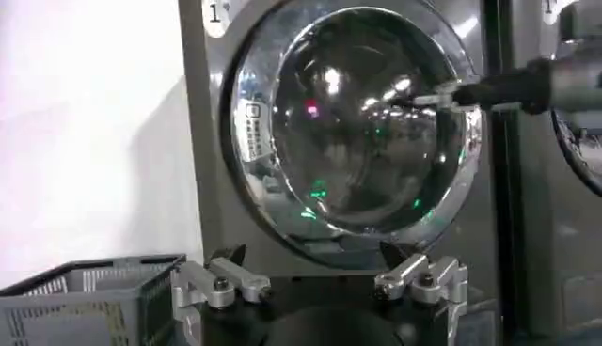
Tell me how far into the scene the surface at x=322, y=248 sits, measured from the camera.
55.2cm
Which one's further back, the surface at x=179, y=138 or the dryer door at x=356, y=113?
the surface at x=179, y=138
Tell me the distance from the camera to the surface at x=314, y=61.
60.2cm
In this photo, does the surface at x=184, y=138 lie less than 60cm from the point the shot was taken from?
no
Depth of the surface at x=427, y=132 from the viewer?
63.5cm
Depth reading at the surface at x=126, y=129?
116.6cm
